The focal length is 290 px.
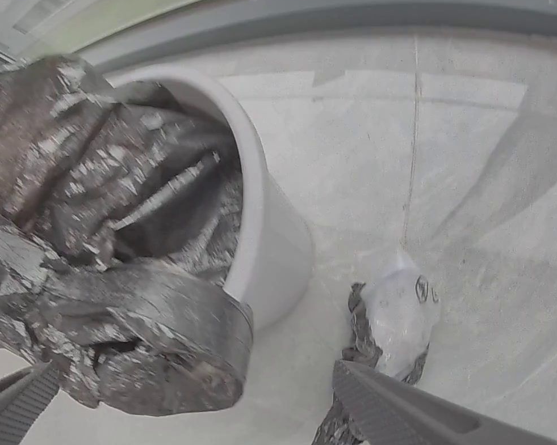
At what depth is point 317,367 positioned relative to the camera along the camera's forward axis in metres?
0.33

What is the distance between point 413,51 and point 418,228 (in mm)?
235

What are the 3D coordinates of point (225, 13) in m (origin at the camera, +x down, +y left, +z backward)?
(-0.360, 0.070, -0.436)

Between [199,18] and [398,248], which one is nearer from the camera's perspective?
[398,248]

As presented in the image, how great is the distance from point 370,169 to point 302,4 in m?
0.26

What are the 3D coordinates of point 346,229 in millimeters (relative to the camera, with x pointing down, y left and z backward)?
(9, -81, -357)

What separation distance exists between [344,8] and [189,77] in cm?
32.4

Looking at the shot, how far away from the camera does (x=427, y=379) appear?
29.2 cm

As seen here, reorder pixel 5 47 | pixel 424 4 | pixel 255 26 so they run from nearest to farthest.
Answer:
pixel 424 4 < pixel 255 26 < pixel 5 47

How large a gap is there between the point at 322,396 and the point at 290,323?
0.304 ft

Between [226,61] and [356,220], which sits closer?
[356,220]

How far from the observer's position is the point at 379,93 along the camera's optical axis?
372 mm

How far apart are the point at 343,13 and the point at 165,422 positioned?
25.65 inches

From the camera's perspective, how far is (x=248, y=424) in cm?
33.7

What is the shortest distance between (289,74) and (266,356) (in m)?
0.39

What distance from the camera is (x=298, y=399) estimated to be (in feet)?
1.07

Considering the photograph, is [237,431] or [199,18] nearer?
[237,431]

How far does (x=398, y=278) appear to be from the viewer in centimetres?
26.2

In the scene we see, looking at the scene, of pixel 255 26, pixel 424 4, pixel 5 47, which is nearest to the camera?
pixel 424 4

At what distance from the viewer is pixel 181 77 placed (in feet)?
0.56

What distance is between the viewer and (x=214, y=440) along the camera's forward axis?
343mm

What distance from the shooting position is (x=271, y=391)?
33.9 centimetres

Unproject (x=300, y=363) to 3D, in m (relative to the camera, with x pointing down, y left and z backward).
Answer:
(0.165, -0.032, -0.338)
